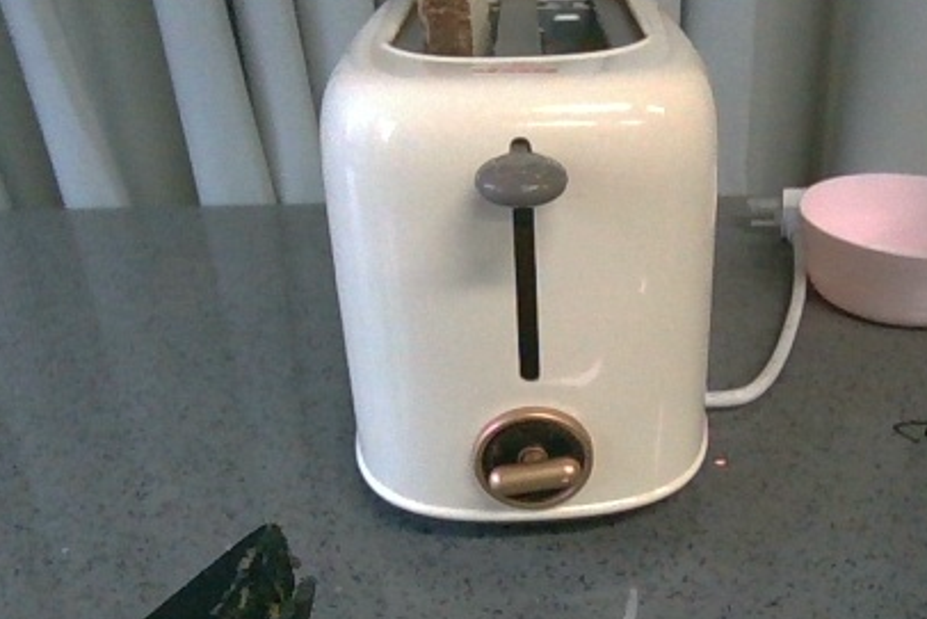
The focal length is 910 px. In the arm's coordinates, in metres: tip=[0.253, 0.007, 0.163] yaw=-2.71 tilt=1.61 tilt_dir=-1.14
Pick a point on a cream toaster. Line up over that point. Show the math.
Cream toaster: at (519, 193)
Going straight down, the gripper lands: below the picture
Offset right in the picture ~ -0.023 m
Offset up in the picture ~ 0.137 m
Picture right, in the arm's axes = (cos(yaw), sin(yaw)) = (cos(-2.71), sin(-2.71)) = (-0.908, -0.418)
Picture up, in the arm's axes = (-sin(yaw), cos(yaw)) = (0.418, -0.908)
Move = offset right * picture right + offset up * picture up = -0.023 * (-0.908, -0.418) + 0.137 * (0.418, -0.908) = (0.078, -0.115) m
Goal = tip + move = (0.253, 0.007) + (0.078, -0.115) = (0.331, -0.108) m
Distance to move = sqrt(0.078**2 + (-0.115)**2) = 0.139 m
Lined up before moving (within 0.02 m)? 0.139 >= 0.02, so no
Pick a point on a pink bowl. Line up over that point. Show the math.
Pink bowl: at (880, 272)
Going straight down, the gripper lands: below the picture
Offset right in the picture ~ 0.142 m
Offset up in the picture ~ 0.328 m
Picture right, in the arm's axes = (cos(yaw), sin(yaw)) = (cos(-2.71), sin(-2.71)) = (-0.908, -0.418)
Picture up, in the arm's axes = (-sin(yaw), cos(yaw)) = (0.418, -0.908)
Move = offset right * picture right + offset up * picture up = 0.142 * (-0.908, -0.418) + 0.328 * (0.418, -0.908) = (0.008, -0.357) m
Goal = tip + move = (0.253, 0.007) + (0.008, -0.357) = (0.261, -0.350) m
Distance to move = sqrt(0.008**2 + (-0.357)**2) = 0.357 m
Lined up before moving (within 0.02 m)? 0.357 >= 0.02, so no
